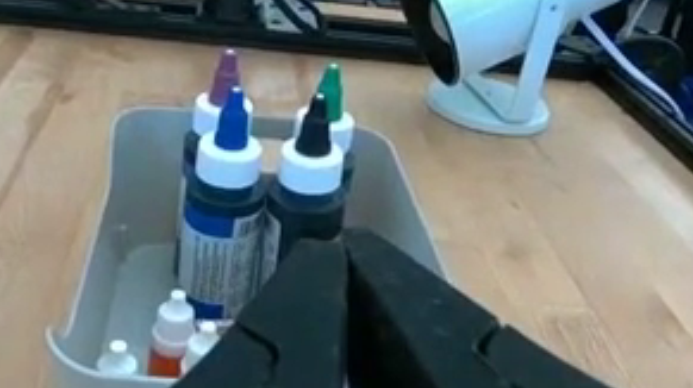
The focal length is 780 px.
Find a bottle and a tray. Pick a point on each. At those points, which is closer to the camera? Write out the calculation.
Bottle: at (222, 203), depth ≈ 32.6 cm
Tray: at (127, 277), depth ≈ 39.3 cm
Compare the depths: 32.6 < 39.3
Closer: bottle
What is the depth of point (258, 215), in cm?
33.3
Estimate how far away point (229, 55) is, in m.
0.360
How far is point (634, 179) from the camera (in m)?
0.574
